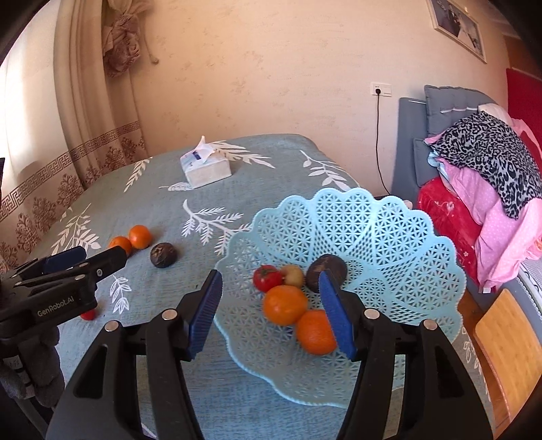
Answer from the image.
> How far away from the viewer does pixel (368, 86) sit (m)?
1.018m
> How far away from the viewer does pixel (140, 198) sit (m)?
0.411m
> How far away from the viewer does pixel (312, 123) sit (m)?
1.144m
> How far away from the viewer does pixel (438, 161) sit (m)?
0.936m
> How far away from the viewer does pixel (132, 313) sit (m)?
0.189m
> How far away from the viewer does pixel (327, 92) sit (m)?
1.041m
